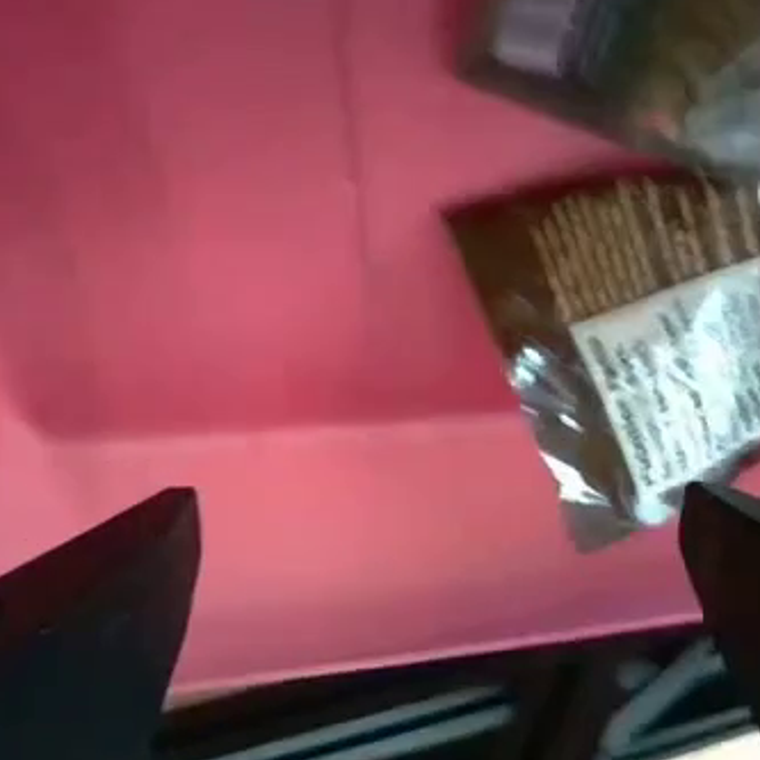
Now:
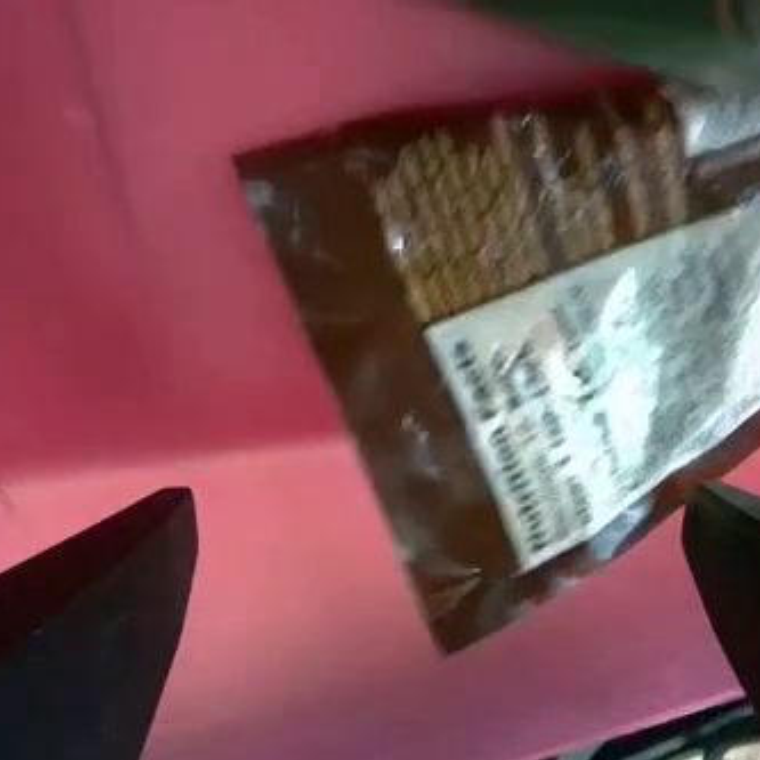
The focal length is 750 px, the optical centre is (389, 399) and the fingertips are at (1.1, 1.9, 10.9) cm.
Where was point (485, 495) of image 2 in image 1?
[612, 444]
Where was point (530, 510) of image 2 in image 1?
[643, 456]
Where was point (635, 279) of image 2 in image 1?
[721, 295]
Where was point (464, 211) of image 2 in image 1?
[596, 245]
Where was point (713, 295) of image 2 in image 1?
out of view
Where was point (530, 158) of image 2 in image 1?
[644, 209]
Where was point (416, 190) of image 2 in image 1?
[563, 231]
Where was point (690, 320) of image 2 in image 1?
out of view
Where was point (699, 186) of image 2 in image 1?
out of view
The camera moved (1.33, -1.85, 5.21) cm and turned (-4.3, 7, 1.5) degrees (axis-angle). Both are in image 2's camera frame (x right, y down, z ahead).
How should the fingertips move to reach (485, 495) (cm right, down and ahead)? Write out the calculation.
In image 1: (612, 444)
Lens distortion: small
Without the rotation = (612, 444) rotated by (4.3, -7, -1.5) degrees = (515, 383)
Shift in y = 383 − 495 = -112 px
Pixels from centre = 383 − 399 = -16 px
Depth = (focal length × move down − pixels from centre × move ahead) ÷ shift = (750 × (-1.85) − (-16) × 5.21) ÷ (-112) = (-1387.5 − (-83.36)) ÷ (-112) = -1304.14 ÷ (-112) = 11.6 cm
Right of the camera = (x − centre x) × depth ÷ focal length = (485 − 389) × 11.6 ÷ 750 = 1.5 cm
Down from the camera = (y − centre y) × depth ÷ focal length = (495 − 399) × 11.6 ÷ 750 = 1.5 cm
Offset = (right, down, depth) − fingertips = (1.5, 1.5, 11.6) − (1.1, 1.9, 10.9) = (0.4, -0.4, 0.7) cm
Between the fingers? maybe
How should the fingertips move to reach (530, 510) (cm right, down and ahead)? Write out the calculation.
In image 1: (643, 456)
Lens distortion: small
Without the rotation = (643, 456) rotated by (4.3, -7, -1.5) degrees = (545, 393)
Shift in y = 393 − 510 = -117 px
Pixels from centre = 393 − 399 = -6 px
Depth = (focal length × move down − pixels from centre × move ahead) ÷ shift = (750 × (-1.85) − (-6) × 5.21) ÷ (-117) = (-1387.5 − (-31.26)) ÷ (-117) = -1356.24 ÷ (-117) = 11.6 cm
Right of the camera = (x − centre x) × depth ÷ focal length = (530 − 389) × 11.6 ÷ 750 = 2.2 cm
Down from the camera = (y − centre y) × depth ÷ focal length = (510 − 399) × 11.6 ÷ 750 = 1.7 cm
Offset = (right, down, depth) − fingertips = (2.2, 1.7, 11.6) − (1.1, 1.9, 10.9) = (1.1, -0.2, 0.7) cm
Between the fingers? maybe
